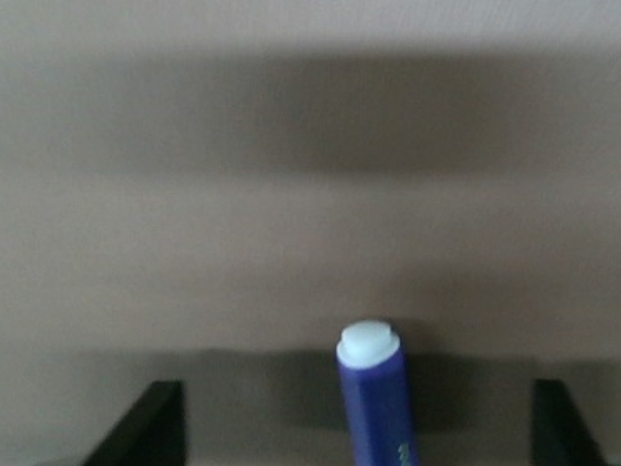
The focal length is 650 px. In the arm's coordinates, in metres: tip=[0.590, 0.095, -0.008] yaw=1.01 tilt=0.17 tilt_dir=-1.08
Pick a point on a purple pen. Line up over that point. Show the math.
Purple pen: pixel (369, 349)
Where the gripper would land: (357, 400)
Error right in the picture ≈ 0.005 m
Error up in the picture ≈ 0.021 m
Picture right, in the arm's axes = (cos(yaw), sin(yaw)) = (cos(1.01), sin(1.01)) = (0.532, 0.847)
Picture up, in the arm's axes = (-sin(yaw), cos(yaw)) = (-0.847, 0.532)
Move = error right * picture right + error up * picture up = 0.005 * (0.532, 0.847) + 0.021 * (-0.847, 0.532) = (-0.015, 0.015) m
Target = tip + move = (0.590, 0.095) + (-0.015, 0.015) = (0.575, 0.110) m
Length of the move = sqrt((-0.015)^2 + 0.015^2) = 0.021 m
Lined up already (within 0.02 m)? 0.021 >= 0.02, so no
